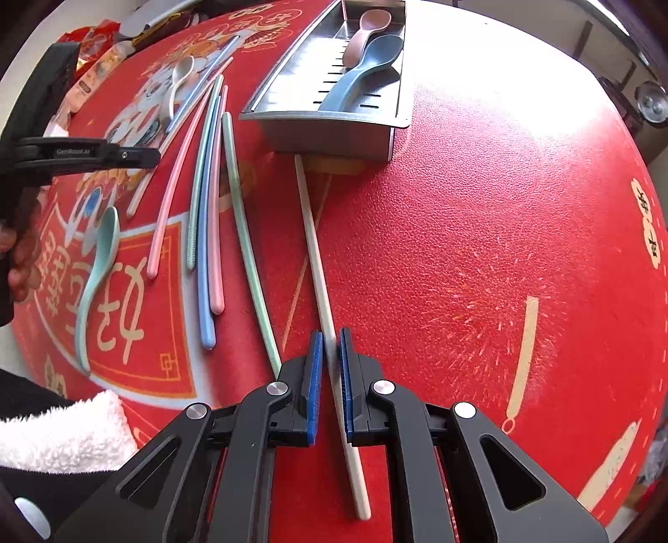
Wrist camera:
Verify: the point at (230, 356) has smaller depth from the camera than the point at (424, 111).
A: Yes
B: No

A

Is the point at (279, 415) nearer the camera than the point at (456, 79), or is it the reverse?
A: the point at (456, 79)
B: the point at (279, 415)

B

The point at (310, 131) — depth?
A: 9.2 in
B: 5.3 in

B

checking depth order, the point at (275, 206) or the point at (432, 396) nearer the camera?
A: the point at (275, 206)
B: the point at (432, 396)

B

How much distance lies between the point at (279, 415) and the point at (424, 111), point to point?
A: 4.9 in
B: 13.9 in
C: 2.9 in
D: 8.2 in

D

